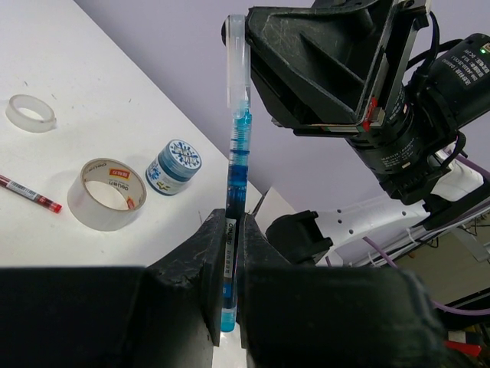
[request] I'd like to know the width of the wide tape roll at column 101, row 218. I need it in millimeters. No need to be exact.
[reply] 80 mm
[request] closer one? the blue pen at column 237, row 47 / the red pen at column 5, row 182
[reply] The blue pen
[request] What's the distance from my viewpoint to the wide tape roll at column 101, row 218, in millimeters? No need to be exact.
[reply] 358 mm
